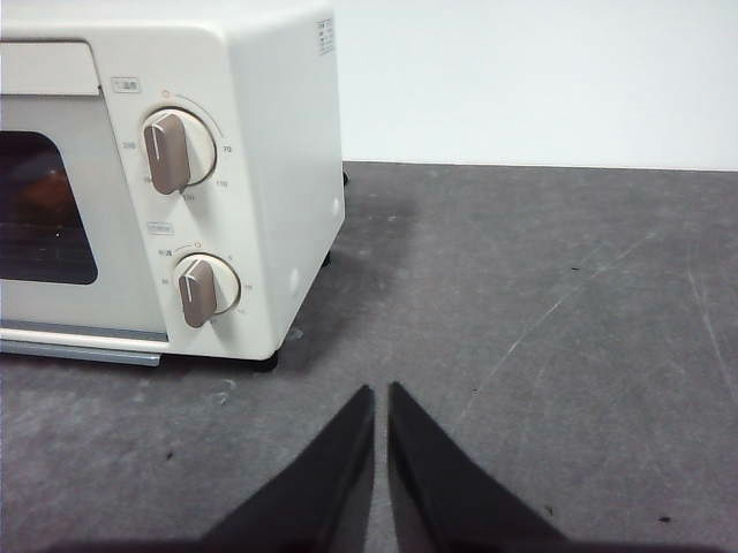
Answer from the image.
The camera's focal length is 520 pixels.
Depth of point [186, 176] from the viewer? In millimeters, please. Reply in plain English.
Approximately 244 millimeters.
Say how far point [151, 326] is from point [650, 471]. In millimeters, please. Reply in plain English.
They're about 283 millimeters apart.
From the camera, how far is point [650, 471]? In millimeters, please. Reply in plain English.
Around 265 millimeters.
